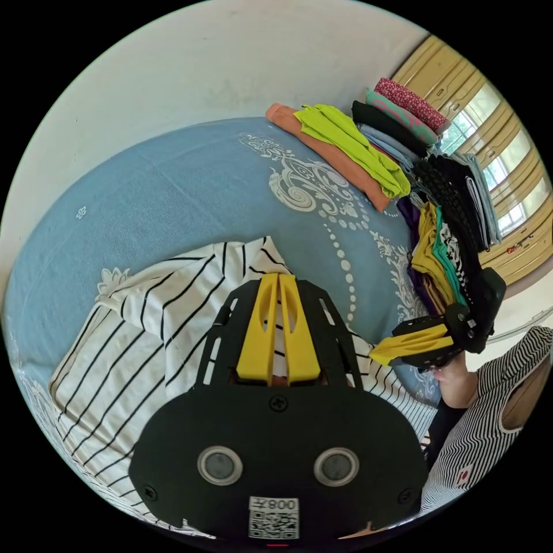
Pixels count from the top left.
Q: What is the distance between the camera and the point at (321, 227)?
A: 26.8 centimeters.
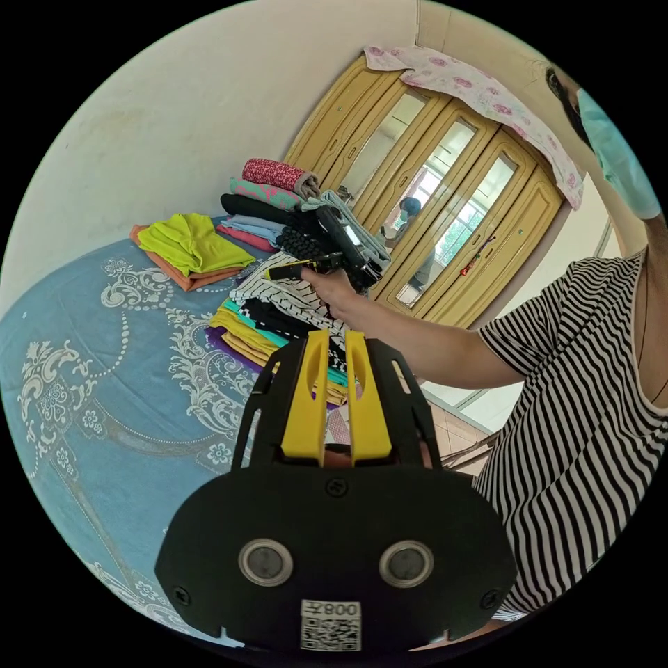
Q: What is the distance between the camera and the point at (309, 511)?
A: 4.1 centimeters.
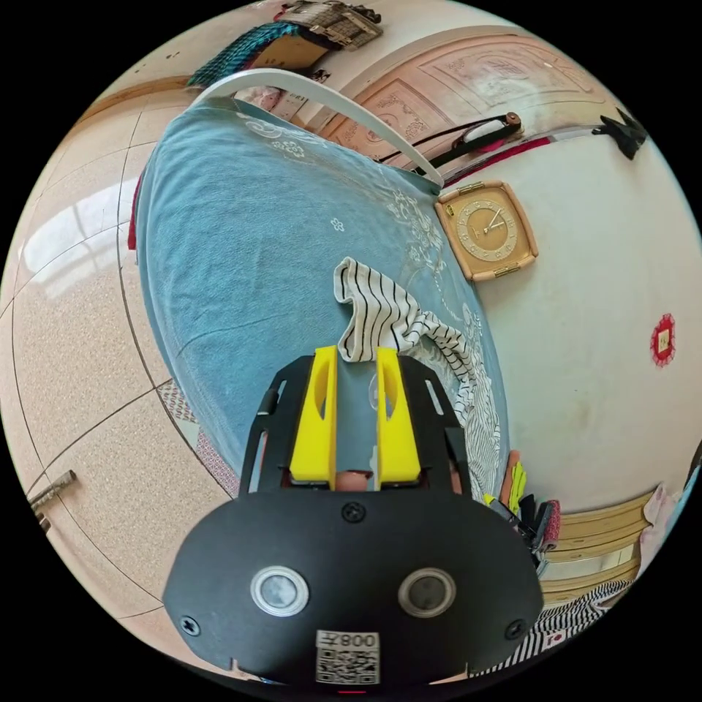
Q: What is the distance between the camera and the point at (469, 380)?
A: 48.9 centimeters.
